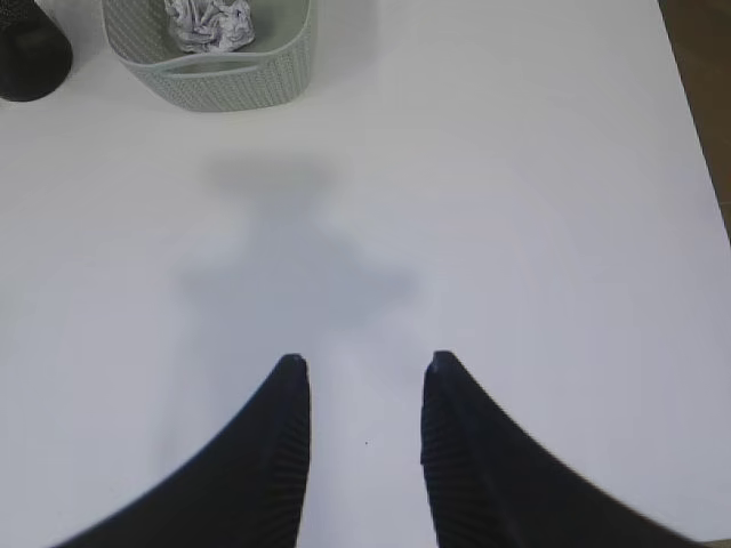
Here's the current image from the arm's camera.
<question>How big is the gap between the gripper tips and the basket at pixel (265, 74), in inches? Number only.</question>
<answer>13</answer>
